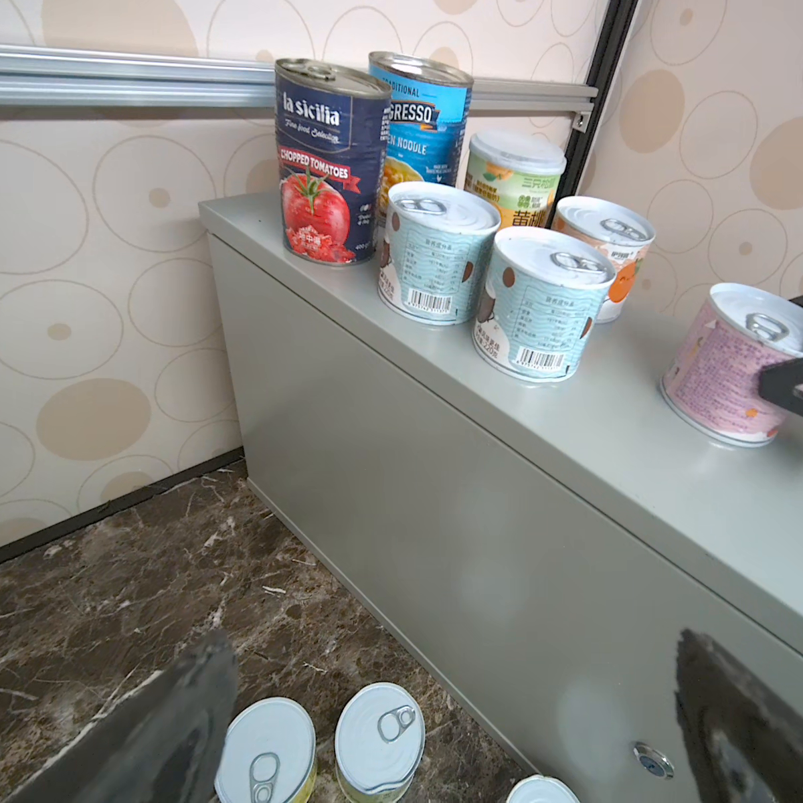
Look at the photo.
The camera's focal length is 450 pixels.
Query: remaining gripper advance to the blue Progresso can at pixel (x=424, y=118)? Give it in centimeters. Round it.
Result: Approx. 34 cm.
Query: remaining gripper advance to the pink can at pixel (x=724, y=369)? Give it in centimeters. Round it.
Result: Approx. 17 cm.
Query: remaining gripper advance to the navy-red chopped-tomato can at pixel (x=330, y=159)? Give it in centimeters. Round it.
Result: Approx. 26 cm.
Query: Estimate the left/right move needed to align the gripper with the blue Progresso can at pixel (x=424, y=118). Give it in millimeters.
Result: Estimate: 19 mm to the left.
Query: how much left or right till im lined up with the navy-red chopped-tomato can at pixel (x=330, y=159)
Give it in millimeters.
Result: 76 mm to the left to line up with the navy-red chopped-tomato can at pixel (x=330, y=159).
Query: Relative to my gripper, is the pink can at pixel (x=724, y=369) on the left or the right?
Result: The pink can at pixel (x=724, y=369)? right.
